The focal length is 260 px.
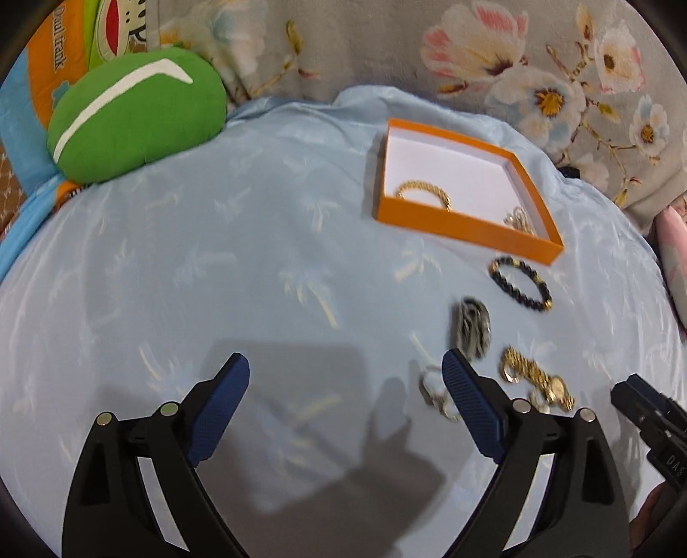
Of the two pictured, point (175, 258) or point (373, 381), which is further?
point (175, 258)

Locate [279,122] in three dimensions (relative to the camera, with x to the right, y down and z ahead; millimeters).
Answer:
(-104, -255, 367)

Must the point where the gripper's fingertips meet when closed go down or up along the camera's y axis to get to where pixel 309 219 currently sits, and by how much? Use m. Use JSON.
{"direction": "up", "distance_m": 0.086}

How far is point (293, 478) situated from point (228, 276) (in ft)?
0.444

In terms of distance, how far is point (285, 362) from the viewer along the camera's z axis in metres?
0.138

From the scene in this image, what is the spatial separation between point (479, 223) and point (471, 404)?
178 millimetres

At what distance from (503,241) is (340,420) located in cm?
21.1

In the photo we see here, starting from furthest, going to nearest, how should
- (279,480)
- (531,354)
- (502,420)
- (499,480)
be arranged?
(531,354)
(279,480)
(502,420)
(499,480)

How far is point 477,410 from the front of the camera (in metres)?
0.075

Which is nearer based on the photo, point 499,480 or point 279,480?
point 499,480

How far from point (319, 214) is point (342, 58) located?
337 millimetres

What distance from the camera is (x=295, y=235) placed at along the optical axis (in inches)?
8.22

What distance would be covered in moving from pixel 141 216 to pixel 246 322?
183 millimetres

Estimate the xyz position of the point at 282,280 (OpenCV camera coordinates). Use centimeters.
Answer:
(-4.2, 0.1, 17.6)

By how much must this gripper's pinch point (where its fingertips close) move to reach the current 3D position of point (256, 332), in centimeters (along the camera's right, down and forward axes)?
(-5.1, -0.3, 1.8)

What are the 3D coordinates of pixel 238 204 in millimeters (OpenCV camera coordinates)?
(-100, -71, 231)

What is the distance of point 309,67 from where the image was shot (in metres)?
0.352

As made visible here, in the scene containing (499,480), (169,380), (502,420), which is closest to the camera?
(499,480)

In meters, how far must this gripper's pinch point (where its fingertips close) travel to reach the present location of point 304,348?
0.027

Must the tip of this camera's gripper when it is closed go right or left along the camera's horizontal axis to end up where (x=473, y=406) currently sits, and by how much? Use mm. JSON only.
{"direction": "right", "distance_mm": 47}

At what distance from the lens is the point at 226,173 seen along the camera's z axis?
26.8 cm

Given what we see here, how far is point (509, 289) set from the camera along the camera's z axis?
189 mm

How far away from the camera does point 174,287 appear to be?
16.0 cm

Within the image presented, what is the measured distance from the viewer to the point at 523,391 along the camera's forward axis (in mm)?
134

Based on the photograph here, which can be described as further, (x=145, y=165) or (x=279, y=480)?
(x=145, y=165)

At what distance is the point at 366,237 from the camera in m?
0.216

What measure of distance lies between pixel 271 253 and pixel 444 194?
19.1 cm
